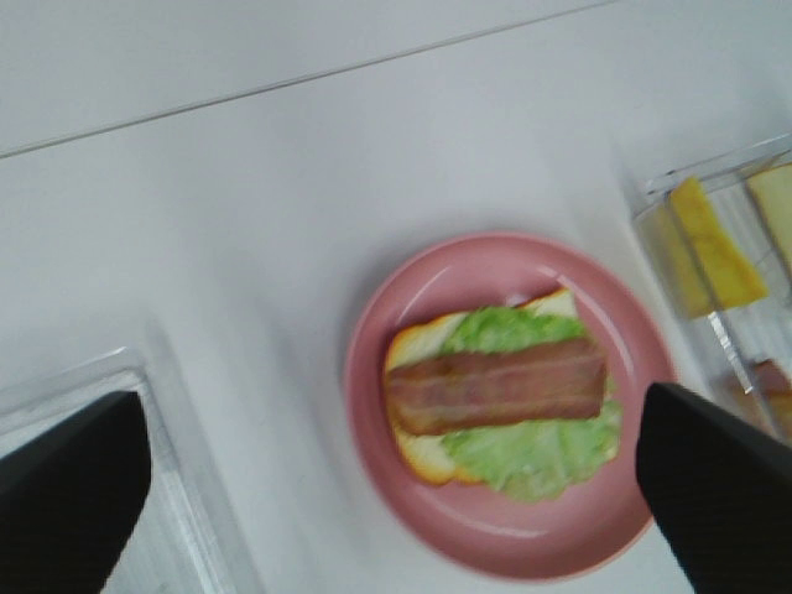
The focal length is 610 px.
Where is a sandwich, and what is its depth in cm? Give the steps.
Location: (499, 402)
Opposite edges: (393, 430), (610, 382)
Apparent size = sqrt((610 - 393)**2 + (430 - 382)**2) = 222 px
Physical size ~ 13.7 cm
Distance = focal length * physical size / apparent size = 610 * 13.7 / 222 = 37.6 cm
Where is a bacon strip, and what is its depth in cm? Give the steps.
Location: (438, 395)
Opposite edges: (386, 399), (605, 375)
Apparent size = sqrt((605 - 386)**2 + (399 - 375)**2) = 220 px
Physical size ~ 13.5 cm
Distance = focal length * physical size / apparent size = 610 * 13.5 / 220 = 37.4 cm
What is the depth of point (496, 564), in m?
0.353
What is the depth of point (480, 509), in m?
0.370
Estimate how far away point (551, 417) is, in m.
0.364
